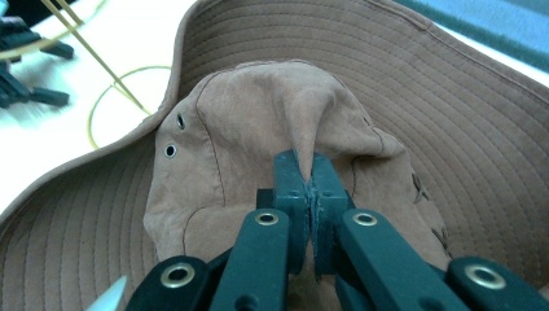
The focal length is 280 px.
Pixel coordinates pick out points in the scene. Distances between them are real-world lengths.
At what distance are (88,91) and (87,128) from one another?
0.236ft

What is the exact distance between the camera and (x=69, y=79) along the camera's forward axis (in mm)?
430

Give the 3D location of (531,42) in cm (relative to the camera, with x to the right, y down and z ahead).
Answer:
(92.1, -40.7, 99.8)

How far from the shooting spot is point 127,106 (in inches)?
15.55

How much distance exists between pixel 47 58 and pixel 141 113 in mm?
223

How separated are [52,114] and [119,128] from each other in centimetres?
11.3

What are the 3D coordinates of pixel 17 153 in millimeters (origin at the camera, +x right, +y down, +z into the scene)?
(-342, -4, 373)

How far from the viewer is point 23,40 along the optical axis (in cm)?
39.3

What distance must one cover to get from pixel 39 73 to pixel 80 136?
0.535ft

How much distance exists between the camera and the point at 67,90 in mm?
419

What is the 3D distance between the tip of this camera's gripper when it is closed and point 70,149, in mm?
378

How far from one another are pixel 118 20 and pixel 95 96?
165mm

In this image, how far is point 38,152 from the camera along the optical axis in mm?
372

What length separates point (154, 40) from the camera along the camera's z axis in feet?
1.478

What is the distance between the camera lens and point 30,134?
386 mm

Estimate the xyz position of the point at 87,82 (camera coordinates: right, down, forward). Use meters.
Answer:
(-0.284, -0.113, 0.425)

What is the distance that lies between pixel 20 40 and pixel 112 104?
0.148 m

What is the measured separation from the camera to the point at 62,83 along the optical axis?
427 millimetres

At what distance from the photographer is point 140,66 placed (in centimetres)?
42.9
